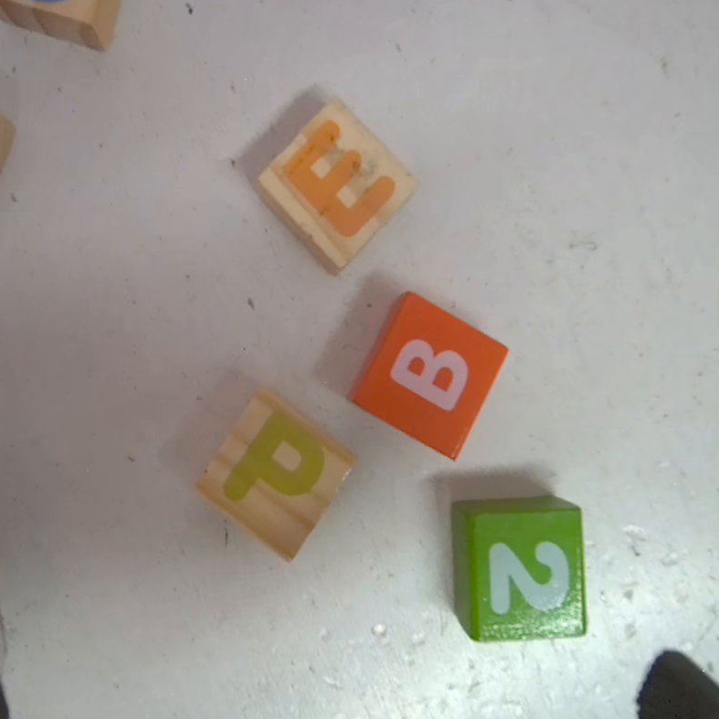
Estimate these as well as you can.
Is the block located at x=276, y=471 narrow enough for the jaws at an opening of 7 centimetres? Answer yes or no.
yes
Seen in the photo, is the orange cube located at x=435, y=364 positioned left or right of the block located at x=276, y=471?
right
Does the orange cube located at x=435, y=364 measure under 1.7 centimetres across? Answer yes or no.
no
